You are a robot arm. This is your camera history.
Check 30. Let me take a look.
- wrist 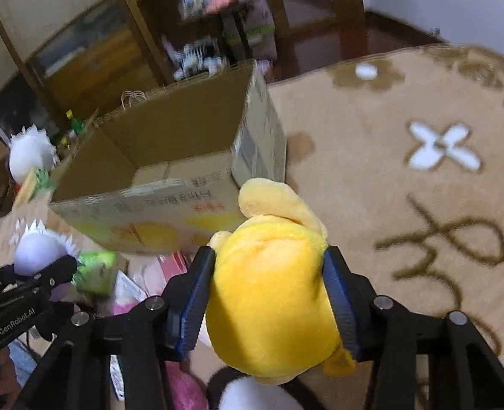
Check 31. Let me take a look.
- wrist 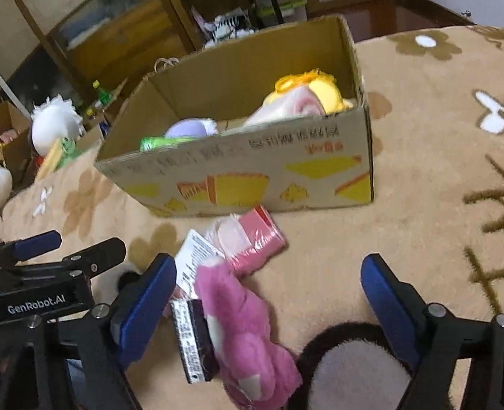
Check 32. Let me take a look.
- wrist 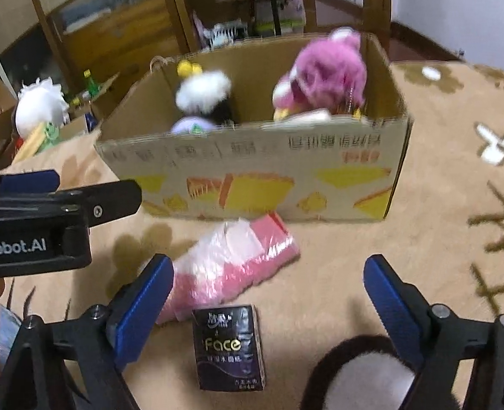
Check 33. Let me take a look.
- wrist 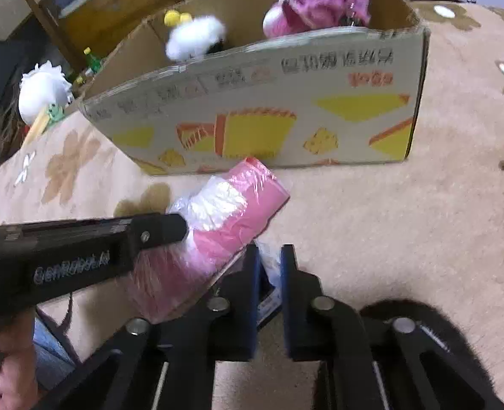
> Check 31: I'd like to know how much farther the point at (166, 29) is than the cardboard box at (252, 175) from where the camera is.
86.2 cm
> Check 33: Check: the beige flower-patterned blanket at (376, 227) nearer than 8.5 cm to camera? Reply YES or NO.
NO
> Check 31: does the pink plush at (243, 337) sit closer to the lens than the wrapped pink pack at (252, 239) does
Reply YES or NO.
YES
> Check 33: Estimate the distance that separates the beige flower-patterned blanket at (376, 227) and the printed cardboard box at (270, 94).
10.8 cm
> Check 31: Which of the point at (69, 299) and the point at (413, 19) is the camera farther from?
the point at (413, 19)
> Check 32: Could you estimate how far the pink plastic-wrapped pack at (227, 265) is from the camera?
19.9 cm
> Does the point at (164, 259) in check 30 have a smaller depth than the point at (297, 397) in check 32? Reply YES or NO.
NO
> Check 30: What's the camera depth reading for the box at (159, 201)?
18.0 cm
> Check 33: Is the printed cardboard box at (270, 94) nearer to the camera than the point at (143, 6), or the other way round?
the printed cardboard box at (270, 94)
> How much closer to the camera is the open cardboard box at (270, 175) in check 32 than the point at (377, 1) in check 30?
116.2 cm
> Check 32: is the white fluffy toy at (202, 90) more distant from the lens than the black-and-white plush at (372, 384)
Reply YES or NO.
YES
